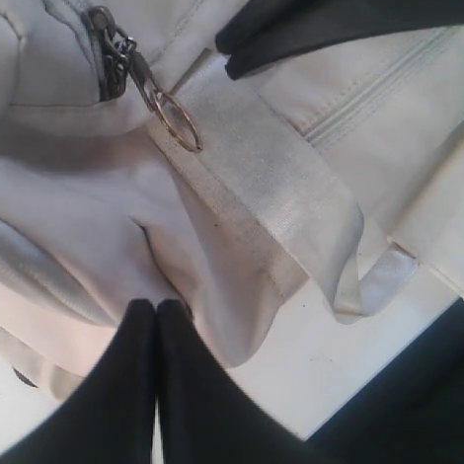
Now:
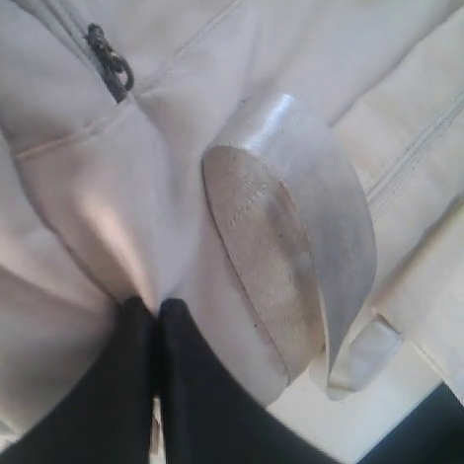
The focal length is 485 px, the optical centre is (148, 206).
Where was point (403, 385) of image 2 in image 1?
[419, 304]
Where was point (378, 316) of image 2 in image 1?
[393, 244]
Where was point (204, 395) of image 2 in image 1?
on the gripper
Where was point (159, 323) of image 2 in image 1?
on the gripper
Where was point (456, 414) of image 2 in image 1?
out of view
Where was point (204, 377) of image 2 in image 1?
on the gripper
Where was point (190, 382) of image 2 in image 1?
on the gripper
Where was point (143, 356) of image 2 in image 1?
on the gripper
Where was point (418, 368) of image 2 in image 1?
[434, 288]
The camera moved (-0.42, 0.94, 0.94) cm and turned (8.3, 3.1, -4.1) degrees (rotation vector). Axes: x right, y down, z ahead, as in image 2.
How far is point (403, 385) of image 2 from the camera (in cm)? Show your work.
Match in image 1: (419, 304)
Lens distortion: small
With the camera's turn undone = (419, 304) rotated by (-8.3, -3.1, 4.1) degrees = (386, 395)
Shift in x = 386 − 403 = -17 px
Pixels from centre = 386 − 148 = 238 px
Depth = (focal length × move right − pixels from centre × move ahead) ÷ shift = (485 × (-0.42) − 238 × 0.94) ÷ (-17) = (-203.7 − 223.72) ÷ (-17) = -427.42 ÷ (-17) = 25.1 cm
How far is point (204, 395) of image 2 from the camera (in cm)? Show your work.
Match in image 1: it moves with the camera, so can't triangulate
Depth ≈ 7.6 cm
